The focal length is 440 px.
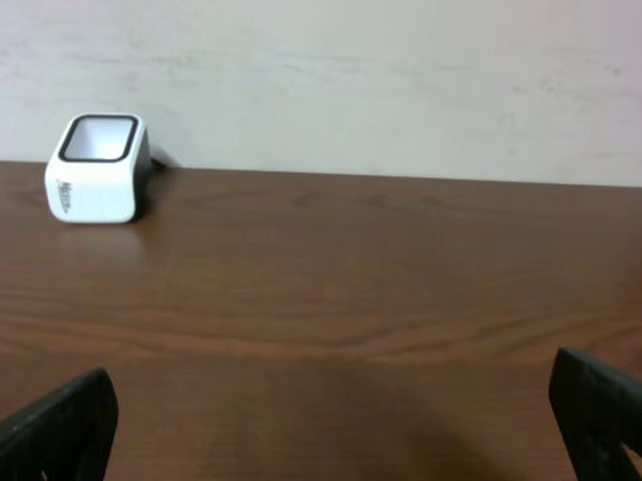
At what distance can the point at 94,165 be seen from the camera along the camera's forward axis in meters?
0.443

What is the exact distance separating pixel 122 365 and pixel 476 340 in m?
0.269

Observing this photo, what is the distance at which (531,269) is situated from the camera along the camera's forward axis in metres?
0.440

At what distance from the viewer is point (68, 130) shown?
476mm

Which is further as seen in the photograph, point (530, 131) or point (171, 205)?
point (530, 131)

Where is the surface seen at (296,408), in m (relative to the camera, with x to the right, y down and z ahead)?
(-0.016, 0.110, 0.285)

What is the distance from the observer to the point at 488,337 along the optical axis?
35.2cm

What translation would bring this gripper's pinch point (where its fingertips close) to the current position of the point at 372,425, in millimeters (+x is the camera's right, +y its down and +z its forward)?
(33, 84, 182)

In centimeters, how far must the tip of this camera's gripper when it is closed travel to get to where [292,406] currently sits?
20.6

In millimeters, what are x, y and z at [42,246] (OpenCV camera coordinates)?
(-274, 6, 423)

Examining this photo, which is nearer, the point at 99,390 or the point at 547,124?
the point at 99,390

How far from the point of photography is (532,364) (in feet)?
1.078

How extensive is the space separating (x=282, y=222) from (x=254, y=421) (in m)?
0.256

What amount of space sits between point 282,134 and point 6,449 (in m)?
0.550

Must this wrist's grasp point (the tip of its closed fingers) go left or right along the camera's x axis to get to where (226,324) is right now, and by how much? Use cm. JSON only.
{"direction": "left", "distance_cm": 7.5}

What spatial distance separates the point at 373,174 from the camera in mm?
618

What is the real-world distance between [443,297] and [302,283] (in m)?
0.128

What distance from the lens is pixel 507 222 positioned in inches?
20.54

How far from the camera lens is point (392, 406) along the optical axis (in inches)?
11.41

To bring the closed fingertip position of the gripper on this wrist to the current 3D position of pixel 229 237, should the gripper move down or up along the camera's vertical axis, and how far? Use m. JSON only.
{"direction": "up", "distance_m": 0.038}

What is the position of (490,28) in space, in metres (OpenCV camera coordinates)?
(0.206, -0.258, 0.524)

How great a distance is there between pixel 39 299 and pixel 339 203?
0.328 meters

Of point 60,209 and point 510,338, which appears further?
point 60,209

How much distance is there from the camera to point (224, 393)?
29.1 cm

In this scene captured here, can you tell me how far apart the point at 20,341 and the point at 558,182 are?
0.670 meters

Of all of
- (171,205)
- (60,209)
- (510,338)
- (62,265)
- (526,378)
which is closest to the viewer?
(526,378)

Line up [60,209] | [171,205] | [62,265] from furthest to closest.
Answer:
[171,205]
[60,209]
[62,265]
